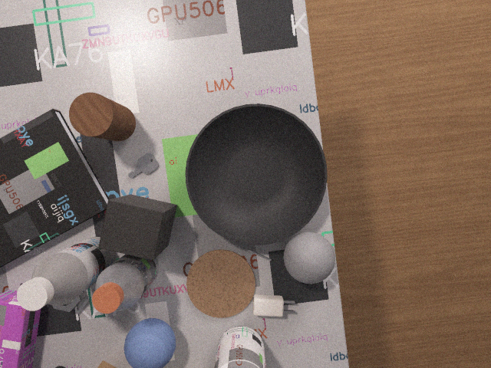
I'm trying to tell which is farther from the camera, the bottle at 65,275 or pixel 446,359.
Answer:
Pixel 446,359 is the farther one.
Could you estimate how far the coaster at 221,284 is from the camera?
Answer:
20.4 inches.
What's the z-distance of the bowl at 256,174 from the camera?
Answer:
The depth is 20.1 inches.
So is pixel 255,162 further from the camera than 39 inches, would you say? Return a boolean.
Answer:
false
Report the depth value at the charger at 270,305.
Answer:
Roughly 19.8 inches.
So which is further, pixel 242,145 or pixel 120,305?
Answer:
Pixel 242,145 is deeper.
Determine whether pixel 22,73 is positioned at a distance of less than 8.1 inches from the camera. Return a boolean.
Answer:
false
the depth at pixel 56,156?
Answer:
Pixel 56,156 sits about 19.5 inches away.
